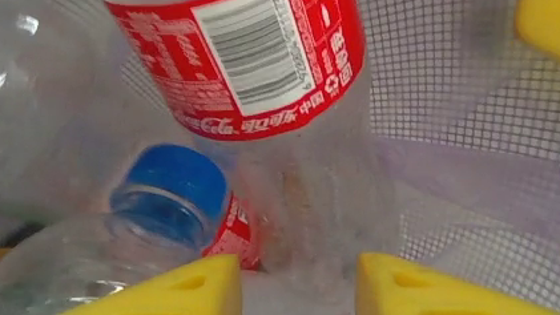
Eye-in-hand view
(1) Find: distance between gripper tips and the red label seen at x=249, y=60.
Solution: 5.7 centimeters from the fingertips.
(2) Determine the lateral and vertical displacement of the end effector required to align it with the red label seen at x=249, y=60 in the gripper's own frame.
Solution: The gripper should go 1.1 centimeters left and 2.1 centimeters up.
